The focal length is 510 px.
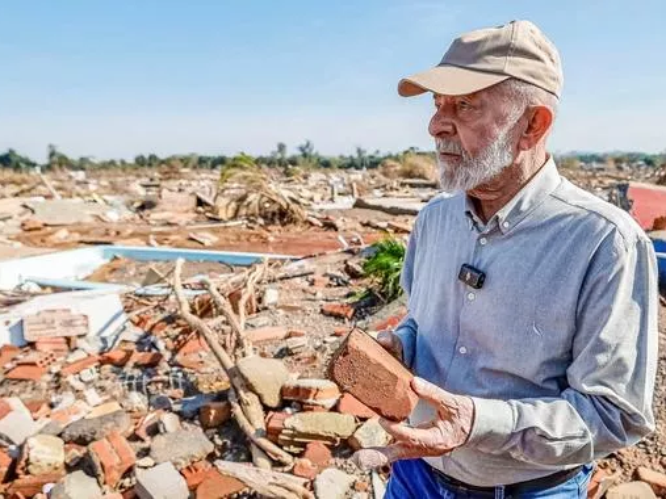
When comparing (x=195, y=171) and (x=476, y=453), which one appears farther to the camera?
(x=195, y=171)

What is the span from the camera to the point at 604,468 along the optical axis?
2970 mm

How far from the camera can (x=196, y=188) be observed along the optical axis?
18.6m

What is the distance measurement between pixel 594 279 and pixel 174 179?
89.8 feet

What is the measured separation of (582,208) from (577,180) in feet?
68.0

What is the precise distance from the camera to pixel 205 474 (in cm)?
300

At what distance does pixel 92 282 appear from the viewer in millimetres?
7323

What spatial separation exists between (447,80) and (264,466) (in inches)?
97.3

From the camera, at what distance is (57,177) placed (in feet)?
87.2

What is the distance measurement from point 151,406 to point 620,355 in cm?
362

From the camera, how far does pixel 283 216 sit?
12891mm

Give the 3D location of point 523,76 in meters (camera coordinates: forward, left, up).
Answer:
(1.30, -0.49, 0.44)

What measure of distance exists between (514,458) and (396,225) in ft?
32.9

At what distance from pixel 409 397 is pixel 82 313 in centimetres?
477

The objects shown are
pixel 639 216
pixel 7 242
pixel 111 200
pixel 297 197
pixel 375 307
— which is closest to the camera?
pixel 375 307

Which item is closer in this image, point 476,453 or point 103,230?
point 476,453

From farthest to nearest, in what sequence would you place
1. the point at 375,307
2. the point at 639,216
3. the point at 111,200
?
the point at 111,200 > the point at 639,216 > the point at 375,307

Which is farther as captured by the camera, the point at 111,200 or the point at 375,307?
the point at 111,200

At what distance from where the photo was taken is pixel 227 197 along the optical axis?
14.3 meters

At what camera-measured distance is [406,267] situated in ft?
6.50

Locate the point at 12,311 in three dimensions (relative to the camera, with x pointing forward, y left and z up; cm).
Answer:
(522, 328, -64)

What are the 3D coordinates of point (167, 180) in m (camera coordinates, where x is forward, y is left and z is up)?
(25.90, 8.43, 3.51)

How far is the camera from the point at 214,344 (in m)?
3.97
